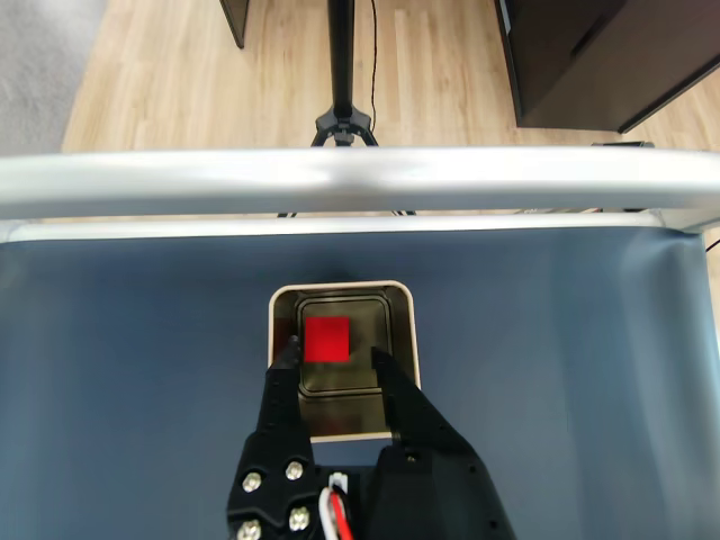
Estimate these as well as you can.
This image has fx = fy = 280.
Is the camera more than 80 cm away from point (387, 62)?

yes

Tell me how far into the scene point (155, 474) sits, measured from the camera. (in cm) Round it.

Maybe 23 cm.

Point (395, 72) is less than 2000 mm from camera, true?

yes

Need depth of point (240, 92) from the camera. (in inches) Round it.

Around 39 in.

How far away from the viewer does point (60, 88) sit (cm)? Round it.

Looks like 89 cm.

